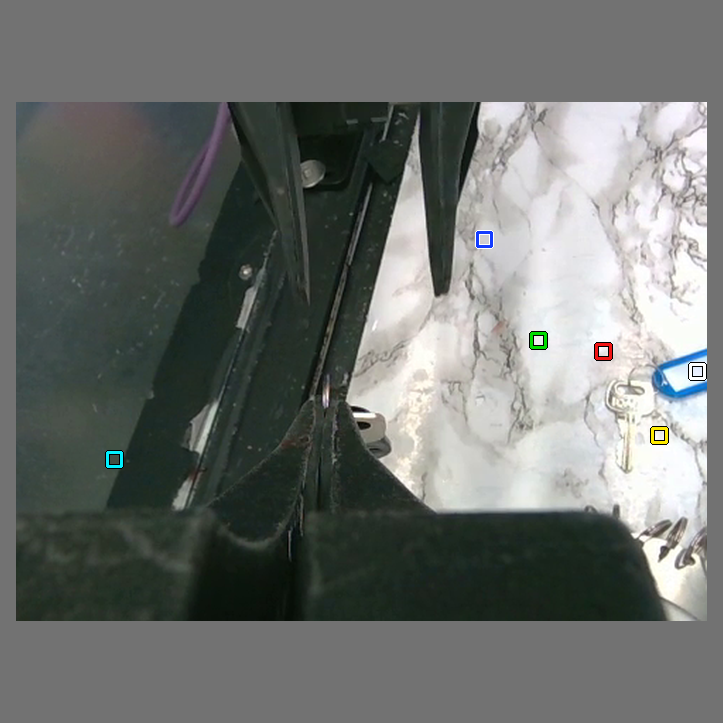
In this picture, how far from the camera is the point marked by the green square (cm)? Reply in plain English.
Along the camera's viewing axis, the point marked by the green square is 34.8 cm out.
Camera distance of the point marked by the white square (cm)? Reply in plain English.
Measured from the camera, the point marked by the white square is 31.1 cm away.
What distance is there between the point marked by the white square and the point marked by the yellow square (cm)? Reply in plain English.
distance from the point marked by the white square to the point marked by the yellow square is roughly 4.3 cm
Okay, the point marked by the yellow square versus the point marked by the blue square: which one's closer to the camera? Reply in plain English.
Of the two, the point marked by the yellow square and the point marked by the blue square, the one nearest the camera is the point marked by the yellow square.
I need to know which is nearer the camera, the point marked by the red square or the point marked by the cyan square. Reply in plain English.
Of the point marked by the red square and the point marked by the cyan square, the lower depth value goes to the point marked by the red square.
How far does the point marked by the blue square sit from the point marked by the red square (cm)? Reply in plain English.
The distance from the point marked by the red square to the point marked by the blue square is 11.4 cm.
